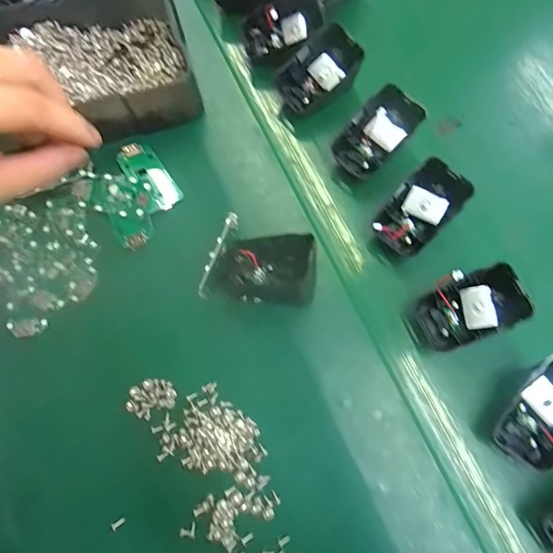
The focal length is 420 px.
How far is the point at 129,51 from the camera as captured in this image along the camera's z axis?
0.379m

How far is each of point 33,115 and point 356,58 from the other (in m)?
0.238

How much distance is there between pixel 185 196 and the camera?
34.4 cm

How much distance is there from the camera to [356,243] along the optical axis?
337mm

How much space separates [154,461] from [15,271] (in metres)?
0.193

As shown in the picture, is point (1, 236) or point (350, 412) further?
point (1, 236)

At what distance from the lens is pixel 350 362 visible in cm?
29.6

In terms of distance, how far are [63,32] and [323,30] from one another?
217mm

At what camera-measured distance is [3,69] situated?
23.1cm

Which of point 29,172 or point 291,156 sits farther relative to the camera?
point 291,156

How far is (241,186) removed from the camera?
34.2cm

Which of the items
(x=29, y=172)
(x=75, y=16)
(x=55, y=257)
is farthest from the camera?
(x=75, y=16)

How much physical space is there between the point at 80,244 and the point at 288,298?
0.167 meters

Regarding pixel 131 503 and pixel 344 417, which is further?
pixel 131 503

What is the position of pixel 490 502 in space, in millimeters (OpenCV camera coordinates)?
(145, 153, 271)

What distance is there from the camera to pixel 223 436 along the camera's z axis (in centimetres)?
28.4

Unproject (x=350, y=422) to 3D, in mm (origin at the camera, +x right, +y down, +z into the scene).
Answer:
(51, 101, 283)

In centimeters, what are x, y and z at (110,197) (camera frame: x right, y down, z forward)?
(-13.1, -6.2, 33.9)

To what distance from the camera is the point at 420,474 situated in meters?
0.270

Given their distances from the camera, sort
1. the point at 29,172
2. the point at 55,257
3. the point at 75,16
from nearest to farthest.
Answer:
the point at 29,172, the point at 55,257, the point at 75,16

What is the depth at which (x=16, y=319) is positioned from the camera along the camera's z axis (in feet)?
1.053

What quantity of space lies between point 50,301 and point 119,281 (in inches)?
2.08

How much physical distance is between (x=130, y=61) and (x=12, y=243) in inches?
7.25
